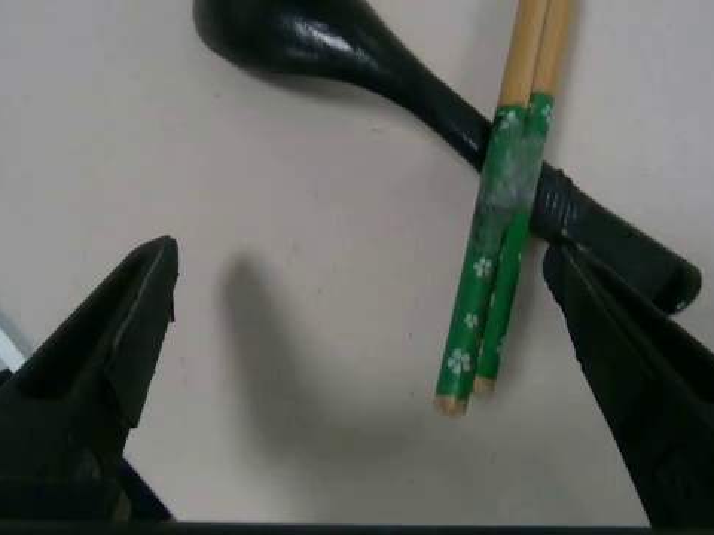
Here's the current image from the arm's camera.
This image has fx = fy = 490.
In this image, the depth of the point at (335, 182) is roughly 153 mm.
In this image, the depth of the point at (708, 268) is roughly 147 mm.
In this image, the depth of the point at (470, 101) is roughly 155 mm.
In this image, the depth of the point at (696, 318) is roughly 144 mm.
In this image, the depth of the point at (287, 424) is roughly 143 mm.
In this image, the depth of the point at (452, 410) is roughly 119 mm.
